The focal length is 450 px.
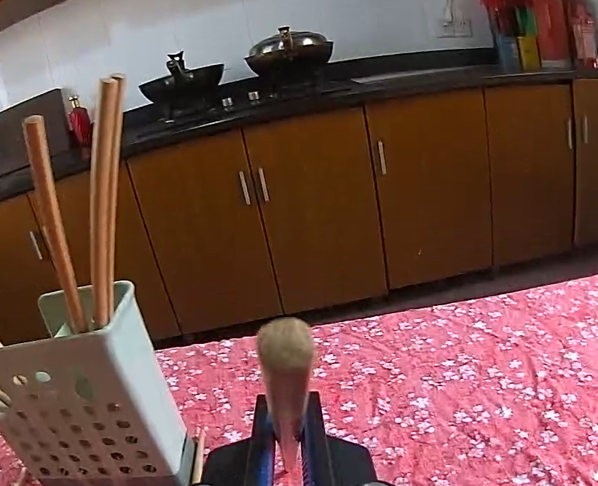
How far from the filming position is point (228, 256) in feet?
4.898

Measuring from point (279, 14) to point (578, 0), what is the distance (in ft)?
4.173

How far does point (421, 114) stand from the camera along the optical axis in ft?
4.498

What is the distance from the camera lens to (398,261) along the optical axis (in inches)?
61.36

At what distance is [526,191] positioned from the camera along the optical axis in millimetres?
1490

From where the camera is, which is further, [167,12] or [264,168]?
[167,12]

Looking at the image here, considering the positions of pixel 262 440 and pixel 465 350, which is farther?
pixel 465 350

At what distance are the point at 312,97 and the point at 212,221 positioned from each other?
51.2cm

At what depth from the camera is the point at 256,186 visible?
141.6 cm

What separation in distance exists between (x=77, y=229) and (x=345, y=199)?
90.5cm

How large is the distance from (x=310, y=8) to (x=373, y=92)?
0.692 metres

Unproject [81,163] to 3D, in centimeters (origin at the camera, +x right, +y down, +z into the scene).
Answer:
(-70.2, -27.4, 133.2)

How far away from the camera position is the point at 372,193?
145.6cm

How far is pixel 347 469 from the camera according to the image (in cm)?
7.9

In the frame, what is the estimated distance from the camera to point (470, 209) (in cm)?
150.5

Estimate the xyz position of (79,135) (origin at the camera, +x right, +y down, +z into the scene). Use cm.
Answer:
(-93.9, -48.8, 174.6)

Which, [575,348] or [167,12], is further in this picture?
[167,12]

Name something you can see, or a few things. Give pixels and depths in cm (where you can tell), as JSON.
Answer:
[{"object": "chopstick", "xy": [285, 361]}, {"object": "floral desk", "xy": [580, 404], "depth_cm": 27.6}]
